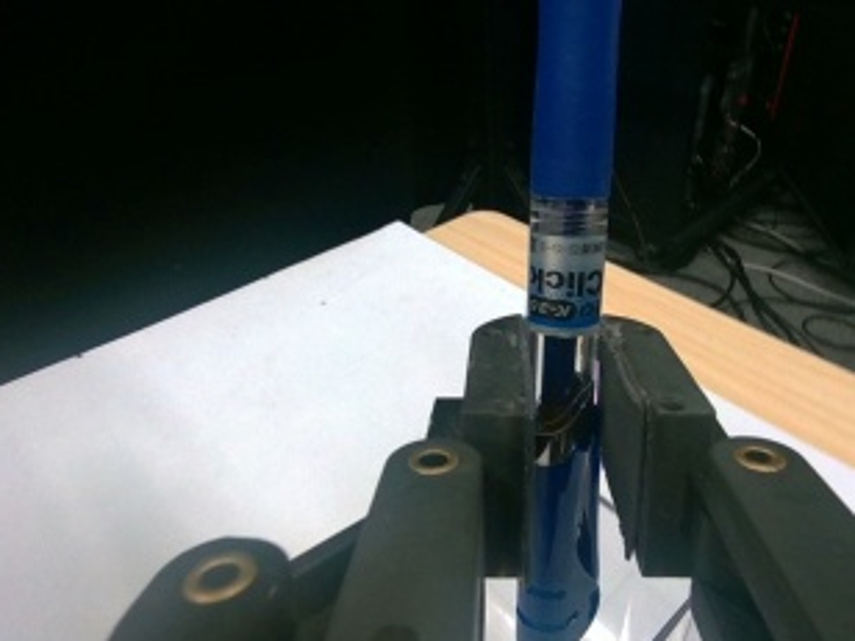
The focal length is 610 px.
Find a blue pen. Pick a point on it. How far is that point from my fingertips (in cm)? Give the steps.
Where the fingertips would meet: pixel (557, 367), depth ~ 11.2 cm
Blue pen: pixel (564, 67), depth ~ 8.4 cm
Forward = object depth - fingertip depth = 8.4 - 11.2 = -2.8 cm
Right of the fingertips ~ -0.1 cm
Down from the fingertips ~ -4.3 cm
Straight-line distance = sqrt(forward**2 + right**2 + down**2) = sqrt((-2.8)**2 + (-0.1)**2 + (-4.3)**2) = 5.1 cm
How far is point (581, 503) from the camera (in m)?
0.097
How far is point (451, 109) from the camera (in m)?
1.420
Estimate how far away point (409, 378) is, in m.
0.350
